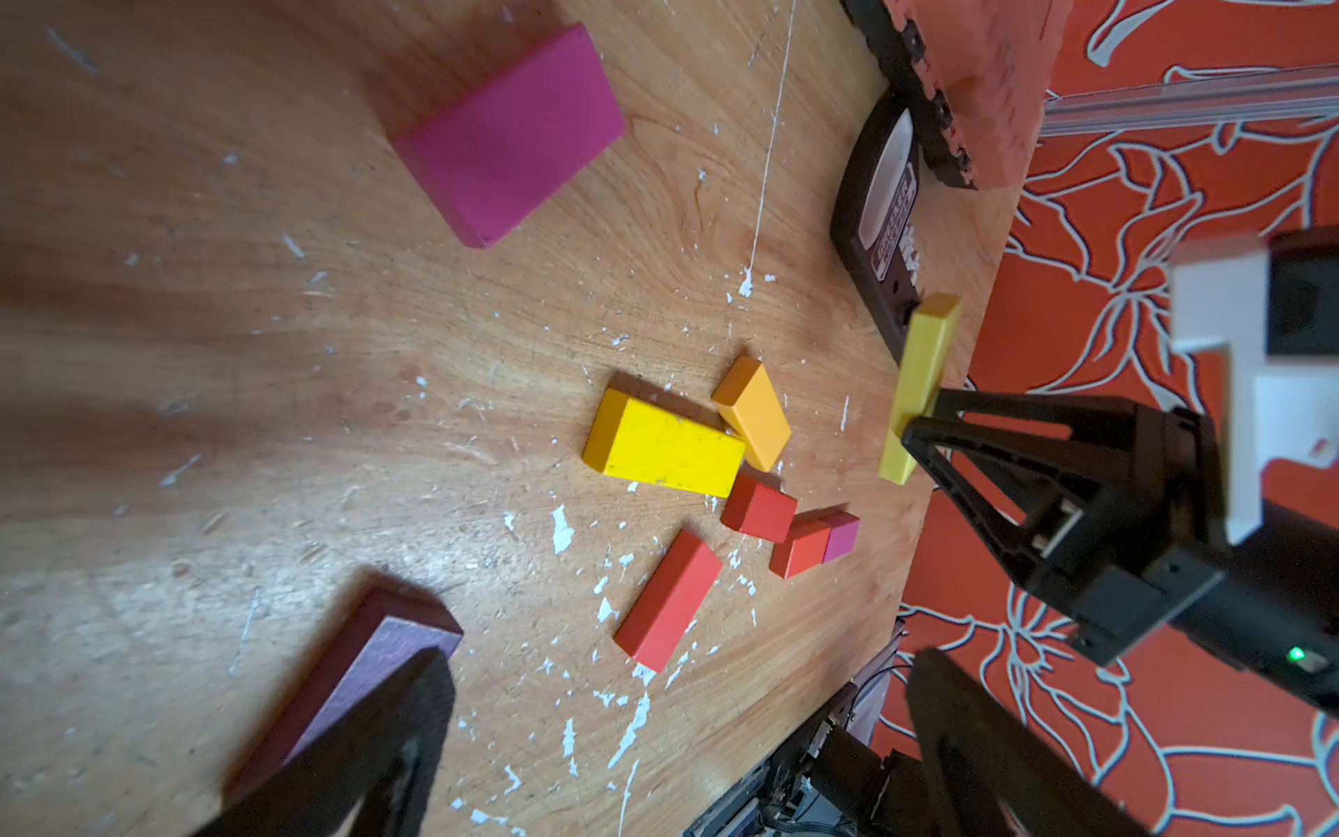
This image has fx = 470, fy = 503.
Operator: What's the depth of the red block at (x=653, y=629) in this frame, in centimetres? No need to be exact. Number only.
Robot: 22
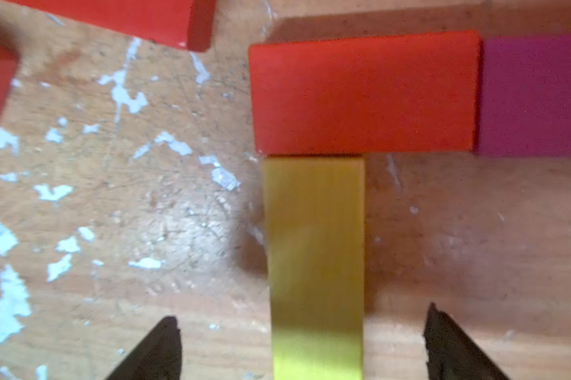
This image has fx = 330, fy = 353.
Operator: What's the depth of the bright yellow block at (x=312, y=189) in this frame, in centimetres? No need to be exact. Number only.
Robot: 9
